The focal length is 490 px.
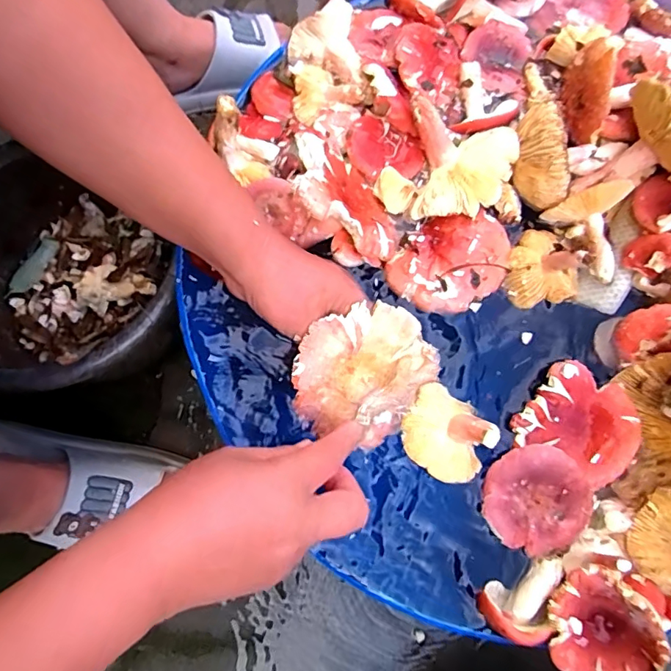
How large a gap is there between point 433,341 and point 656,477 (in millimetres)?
183

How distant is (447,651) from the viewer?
510 mm

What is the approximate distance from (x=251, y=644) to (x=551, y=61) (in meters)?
0.635

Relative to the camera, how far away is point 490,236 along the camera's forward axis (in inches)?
15.32

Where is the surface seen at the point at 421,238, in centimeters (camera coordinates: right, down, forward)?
(6.9, -7.7, 39.1)

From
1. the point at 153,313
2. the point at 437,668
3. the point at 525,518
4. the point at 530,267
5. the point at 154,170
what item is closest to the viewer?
the point at 154,170

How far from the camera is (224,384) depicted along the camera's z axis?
0.367 meters

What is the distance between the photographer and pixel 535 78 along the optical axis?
42.9cm

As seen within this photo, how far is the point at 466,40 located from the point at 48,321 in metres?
0.519

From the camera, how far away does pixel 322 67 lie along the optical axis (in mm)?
440

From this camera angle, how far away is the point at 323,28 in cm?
42.7

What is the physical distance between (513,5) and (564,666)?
21.25 inches

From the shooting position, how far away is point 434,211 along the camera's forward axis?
1.256 feet

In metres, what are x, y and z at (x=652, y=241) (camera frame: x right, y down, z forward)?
(0.247, -0.073, 0.382)

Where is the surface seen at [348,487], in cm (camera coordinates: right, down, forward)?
(0.8, 9.9, 32.0)

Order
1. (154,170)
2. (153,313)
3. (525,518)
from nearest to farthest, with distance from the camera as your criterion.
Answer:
1. (154,170)
2. (525,518)
3. (153,313)

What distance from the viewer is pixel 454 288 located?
0.382m

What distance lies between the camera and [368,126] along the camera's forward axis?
0.419m

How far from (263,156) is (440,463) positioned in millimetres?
284

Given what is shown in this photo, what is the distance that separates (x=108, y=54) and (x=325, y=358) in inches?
8.92

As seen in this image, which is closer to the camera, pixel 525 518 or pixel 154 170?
pixel 154 170

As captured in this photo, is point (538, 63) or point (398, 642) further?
point (398, 642)
